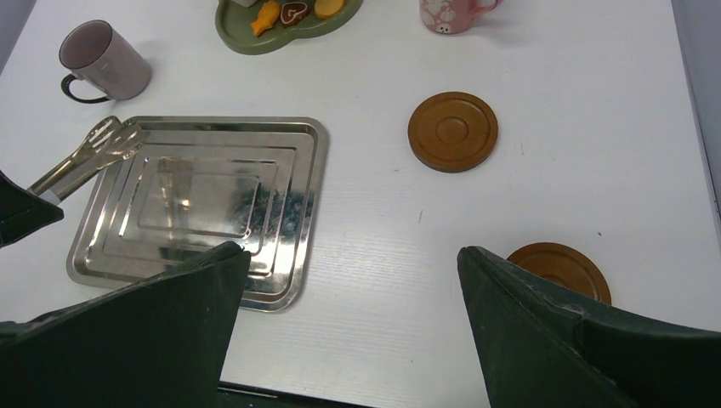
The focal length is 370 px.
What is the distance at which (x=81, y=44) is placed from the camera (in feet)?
1.820

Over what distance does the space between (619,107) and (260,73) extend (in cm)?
48.5

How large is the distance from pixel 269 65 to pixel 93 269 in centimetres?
38.4

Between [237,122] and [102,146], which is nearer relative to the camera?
[102,146]

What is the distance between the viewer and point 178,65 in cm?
60.0

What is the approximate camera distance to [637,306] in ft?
1.192

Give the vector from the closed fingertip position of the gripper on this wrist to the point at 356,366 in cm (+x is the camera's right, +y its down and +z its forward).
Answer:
(0.1, 16.0, 24.7)

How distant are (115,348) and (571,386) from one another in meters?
0.089

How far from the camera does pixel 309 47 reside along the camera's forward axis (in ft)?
1.825

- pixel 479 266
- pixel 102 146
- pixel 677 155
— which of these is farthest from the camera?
pixel 102 146

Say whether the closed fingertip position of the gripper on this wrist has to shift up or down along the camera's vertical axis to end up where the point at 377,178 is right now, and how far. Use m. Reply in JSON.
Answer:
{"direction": "up", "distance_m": 0.048}

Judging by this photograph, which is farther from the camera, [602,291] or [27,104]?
[27,104]

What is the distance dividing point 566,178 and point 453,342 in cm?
22.5

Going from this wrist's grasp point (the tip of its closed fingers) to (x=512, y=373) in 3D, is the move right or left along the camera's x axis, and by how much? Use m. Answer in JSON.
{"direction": "right", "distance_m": 0.044}

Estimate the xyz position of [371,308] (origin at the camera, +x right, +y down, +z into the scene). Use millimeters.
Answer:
(15, 120, 414)

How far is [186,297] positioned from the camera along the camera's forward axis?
9.7cm

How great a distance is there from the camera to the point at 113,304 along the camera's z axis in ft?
0.260

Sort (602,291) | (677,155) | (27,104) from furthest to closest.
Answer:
1. (27,104)
2. (677,155)
3. (602,291)

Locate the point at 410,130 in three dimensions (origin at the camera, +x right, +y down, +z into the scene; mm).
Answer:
(67, -91, 466)

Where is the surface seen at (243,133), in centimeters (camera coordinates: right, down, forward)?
(-16.4, -9.8, 52.5)

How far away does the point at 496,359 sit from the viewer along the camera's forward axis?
11.0 centimetres

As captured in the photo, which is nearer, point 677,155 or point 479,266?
point 479,266

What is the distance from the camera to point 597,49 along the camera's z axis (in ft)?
1.514

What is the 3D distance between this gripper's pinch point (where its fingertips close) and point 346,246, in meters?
0.296

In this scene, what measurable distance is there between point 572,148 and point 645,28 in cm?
19.5

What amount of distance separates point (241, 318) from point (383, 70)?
0.378 meters

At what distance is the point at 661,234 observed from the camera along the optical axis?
38.0 centimetres
